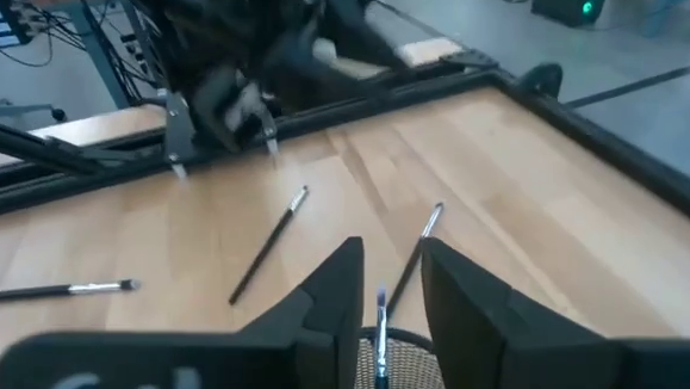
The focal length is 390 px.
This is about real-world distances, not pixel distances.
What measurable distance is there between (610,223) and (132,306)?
414mm

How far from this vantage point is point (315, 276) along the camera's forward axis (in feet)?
0.261

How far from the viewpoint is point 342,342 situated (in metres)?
0.066

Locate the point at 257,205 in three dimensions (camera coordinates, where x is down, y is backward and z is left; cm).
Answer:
(1.2, -40.1, 9.0)

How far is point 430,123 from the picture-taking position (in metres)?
0.499

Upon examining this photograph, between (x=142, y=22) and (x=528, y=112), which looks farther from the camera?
(x=528, y=112)

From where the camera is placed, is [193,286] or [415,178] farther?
[415,178]

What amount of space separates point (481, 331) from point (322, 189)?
1.151 feet

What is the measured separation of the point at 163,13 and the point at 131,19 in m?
0.038

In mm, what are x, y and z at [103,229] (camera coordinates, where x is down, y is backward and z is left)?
(35, -394, 241)

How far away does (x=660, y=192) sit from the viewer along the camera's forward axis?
13.81 inches

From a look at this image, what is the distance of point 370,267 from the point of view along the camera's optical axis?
0.325 metres

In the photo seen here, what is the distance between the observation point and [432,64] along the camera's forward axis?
0.599 m

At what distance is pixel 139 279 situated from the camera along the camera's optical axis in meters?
0.339

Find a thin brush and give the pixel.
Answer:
(381,323)

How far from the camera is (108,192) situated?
44.4 cm

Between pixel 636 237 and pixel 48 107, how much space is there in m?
2.563

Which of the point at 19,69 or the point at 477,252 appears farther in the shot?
the point at 19,69
